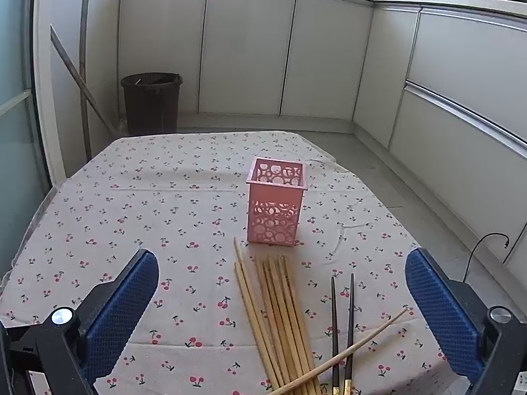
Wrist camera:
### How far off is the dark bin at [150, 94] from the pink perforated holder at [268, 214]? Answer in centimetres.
86.1cm

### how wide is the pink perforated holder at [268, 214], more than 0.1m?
no

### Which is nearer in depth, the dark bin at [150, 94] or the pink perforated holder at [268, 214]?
the pink perforated holder

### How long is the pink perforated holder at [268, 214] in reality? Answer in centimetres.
12.1cm

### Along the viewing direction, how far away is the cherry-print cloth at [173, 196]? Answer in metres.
0.499m

